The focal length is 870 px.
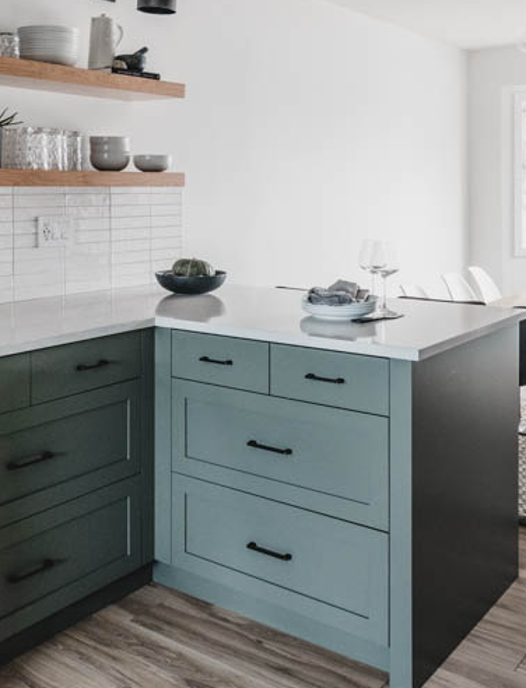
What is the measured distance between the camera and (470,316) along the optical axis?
8.88 feet

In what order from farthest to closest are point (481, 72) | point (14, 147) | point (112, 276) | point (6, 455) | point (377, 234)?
point (481, 72) → point (377, 234) → point (112, 276) → point (14, 147) → point (6, 455)

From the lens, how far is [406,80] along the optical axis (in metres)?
5.94

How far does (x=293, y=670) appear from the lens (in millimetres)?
2396

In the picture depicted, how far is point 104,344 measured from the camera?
2.54m

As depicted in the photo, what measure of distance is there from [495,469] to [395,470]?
0.62 m

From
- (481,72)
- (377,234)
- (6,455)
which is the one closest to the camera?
(6,455)

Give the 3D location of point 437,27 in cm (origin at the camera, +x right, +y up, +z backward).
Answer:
(115, 210, -585)

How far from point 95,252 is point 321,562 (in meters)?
1.63

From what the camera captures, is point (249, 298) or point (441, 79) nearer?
point (249, 298)

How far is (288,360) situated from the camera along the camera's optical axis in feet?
7.88

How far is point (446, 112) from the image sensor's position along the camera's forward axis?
6566 mm

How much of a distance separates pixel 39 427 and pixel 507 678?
142cm

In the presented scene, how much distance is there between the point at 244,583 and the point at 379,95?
3894 millimetres

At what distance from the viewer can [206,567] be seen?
2.66 meters

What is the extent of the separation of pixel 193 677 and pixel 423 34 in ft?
16.4

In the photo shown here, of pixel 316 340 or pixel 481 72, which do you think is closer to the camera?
pixel 316 340

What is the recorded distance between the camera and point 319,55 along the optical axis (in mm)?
4939

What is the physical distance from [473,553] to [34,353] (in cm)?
139

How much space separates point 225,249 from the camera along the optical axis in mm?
4273

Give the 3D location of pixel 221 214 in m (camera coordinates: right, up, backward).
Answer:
(-0.20, 0.63, -4.24)

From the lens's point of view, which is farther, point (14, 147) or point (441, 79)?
point (441, 79)

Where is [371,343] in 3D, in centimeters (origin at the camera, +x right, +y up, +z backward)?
(27, 0, -221)
